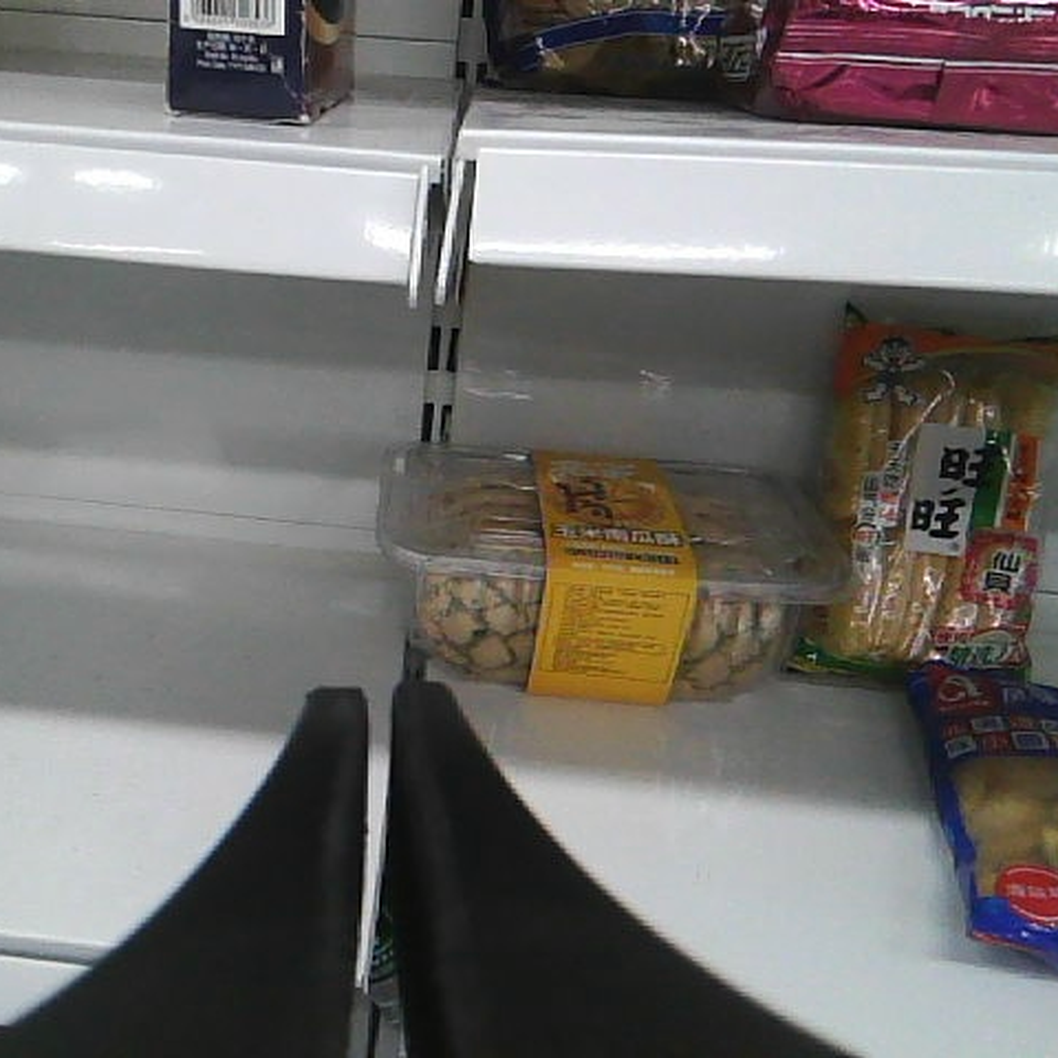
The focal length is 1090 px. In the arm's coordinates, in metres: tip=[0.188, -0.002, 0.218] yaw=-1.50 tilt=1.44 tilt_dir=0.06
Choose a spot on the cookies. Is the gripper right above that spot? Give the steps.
Cookies: pixel (258, 54)
Spot straight below the gripper: (373, 767)
Error right in the image ≈ -0.032 m
Error up in the image ≈ 0.250 m
Image right, in the arm's axes = (cos(yaw), sin(yaw)) = (cos(-1.50), sin(-1.50)) = (0.071, -0.997)
Image up, in the arm's axes = (-sin(yaw), cos(yaw)) = (0.997, 0.071)
Move = error right × image right + error up × image up = -0.032 × (0.071, -0.997) + 0.250 × (0.997, 0.071) = (0.247, 0.050) m
Goal = tip + move = (0.188, -0.002) + (0.247, 0.050) = (0.435, 0.048) m
Distance to move = √(0.247² + 0.050²) = 0.252 m
Lined up (within 0.02 m)? 0.252 ≥ 0.02, so no
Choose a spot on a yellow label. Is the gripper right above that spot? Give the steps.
Yellow label: pixel (607, 574)
Spot straight below the gripper: (373, 767)
Error right in the image ≈ 0.130 m
Error up in the image ≈ 0.352 m
Image right, in the arm's axes = (cos(yaw), sin(yaw)) = (cos(-1.50), sin(-1.50)) = (0.071, -0.997)
Image up, in the arm's axes = (-sin(yaw), cos(yaw)) = (0.997, 0.071)
Move = error right × image right + error up × image up = 0.130 × (0.071, -0.997) + 0.352 × (0.997, 0.071) = (0.360, -0.105) m
Goal = tip + move = (0.188, -0.002) + (0.360, -0.105) = (0.548, -0.107) m
Distance to move = √(0.360² + (-0.105)²) = 0.375 m
Lined up (within 0.02 m)? 0.375 ≥ 0.02, so no
